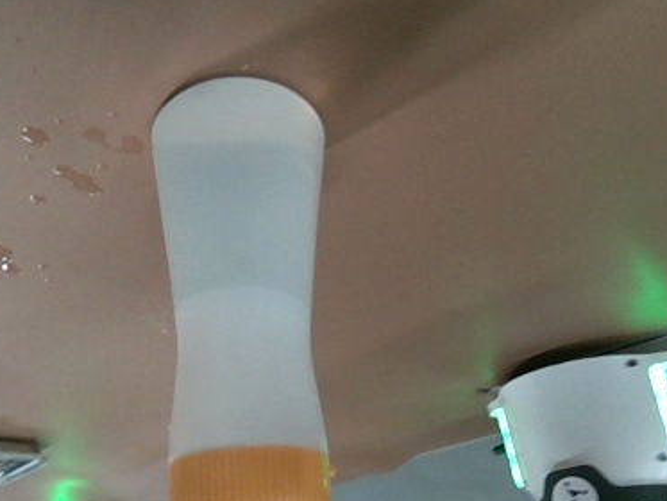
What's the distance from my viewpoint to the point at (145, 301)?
~17.0 inches.

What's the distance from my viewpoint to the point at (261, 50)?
~10.1 inches.

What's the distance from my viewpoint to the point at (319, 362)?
~22.1 inches.

